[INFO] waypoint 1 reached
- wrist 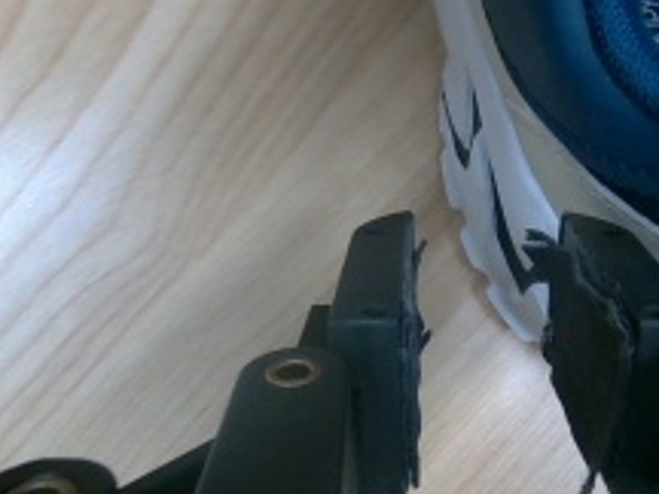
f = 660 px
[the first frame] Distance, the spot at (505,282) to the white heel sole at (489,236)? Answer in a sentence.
The white heel sole at (489,236) lies at a distance from the spot at (505,282) of about 1.3cm.
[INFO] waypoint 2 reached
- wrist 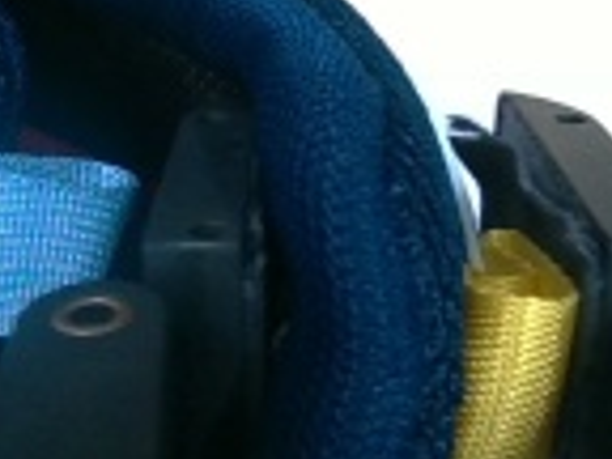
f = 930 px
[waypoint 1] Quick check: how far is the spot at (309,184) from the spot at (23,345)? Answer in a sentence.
distance from the spot at (309,184) to the spot at (23,345) is roughly 7.1cm
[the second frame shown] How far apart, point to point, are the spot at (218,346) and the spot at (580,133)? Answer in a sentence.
Going straight from the spot at (218,346) to the spot at (580,133) covers 4.9cm.
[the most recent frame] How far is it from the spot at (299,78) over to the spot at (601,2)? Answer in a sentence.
The direct distance between the spot at (299,78) and the spot at (601,2) works out to 9.6cm.
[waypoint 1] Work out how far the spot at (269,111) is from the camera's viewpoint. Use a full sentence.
The distance between the camera and the spot at (269,111) comes out to 15.2cm.
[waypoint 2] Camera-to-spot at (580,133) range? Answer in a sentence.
In camera coordinates, the spot at (580,133) has a depth of 10.3cm.
